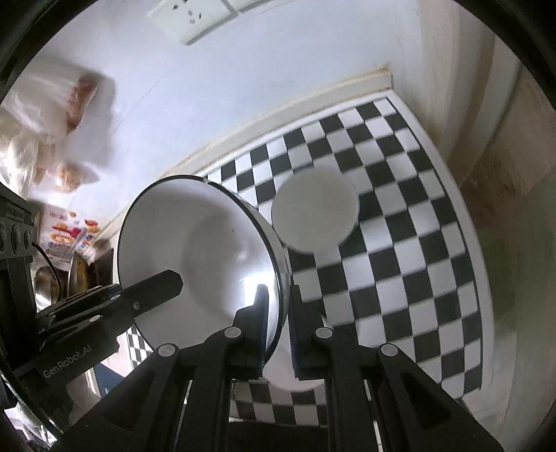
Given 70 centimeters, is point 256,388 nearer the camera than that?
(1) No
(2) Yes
2
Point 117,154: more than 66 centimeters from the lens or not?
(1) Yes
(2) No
2
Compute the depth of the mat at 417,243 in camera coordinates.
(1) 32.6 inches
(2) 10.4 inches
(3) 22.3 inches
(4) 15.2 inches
2
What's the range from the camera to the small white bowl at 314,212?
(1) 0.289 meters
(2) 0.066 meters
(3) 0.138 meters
1
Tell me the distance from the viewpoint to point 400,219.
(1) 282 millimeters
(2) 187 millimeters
1
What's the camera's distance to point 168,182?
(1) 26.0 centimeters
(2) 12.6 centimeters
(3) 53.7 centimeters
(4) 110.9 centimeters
2
